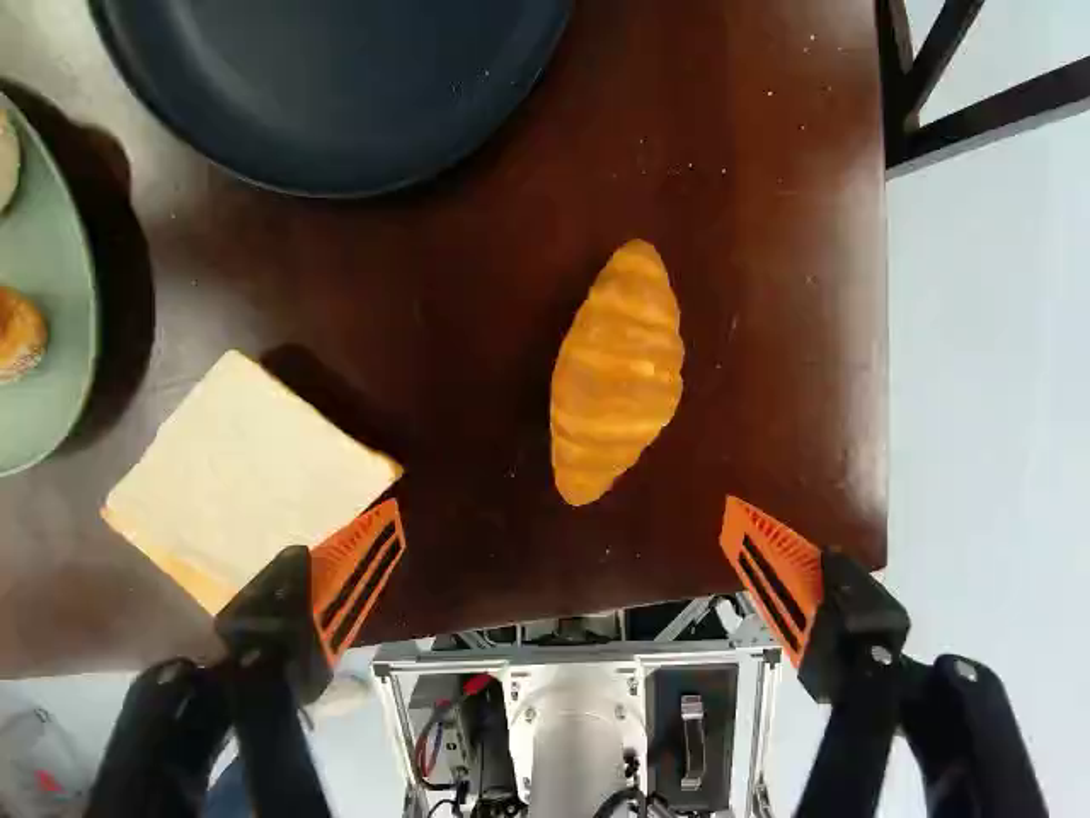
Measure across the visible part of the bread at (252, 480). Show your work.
Physical span ≈ 12.9 cm
Edges: (168, 575), (314, 411)
Span in pixels = √((314 − 168)² + (575 − 411)²) = 220 px
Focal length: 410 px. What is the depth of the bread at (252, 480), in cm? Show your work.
Distance from the camera = focal length × physical span ÷ span in pixels = 410 × 12.9 ÷ 220 = 24.0 cm
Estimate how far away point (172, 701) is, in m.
0.093
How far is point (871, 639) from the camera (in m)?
0.103
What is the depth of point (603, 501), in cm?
25.8
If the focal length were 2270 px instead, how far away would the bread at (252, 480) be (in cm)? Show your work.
Distance from the camera = focal length × physical span ÷ span in pixels = 2270 × 12.9 ÷ 220 = 133.1 cm
